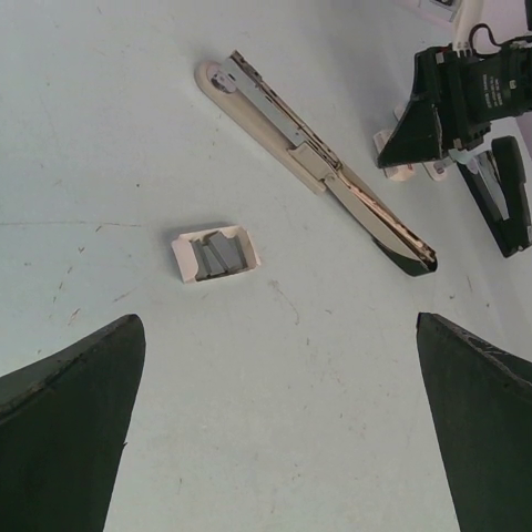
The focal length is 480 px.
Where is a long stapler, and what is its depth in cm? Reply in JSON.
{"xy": [232, 83], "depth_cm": 40.3}
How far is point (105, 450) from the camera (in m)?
0.116
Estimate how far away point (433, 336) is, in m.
0.133
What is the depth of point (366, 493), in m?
0.360
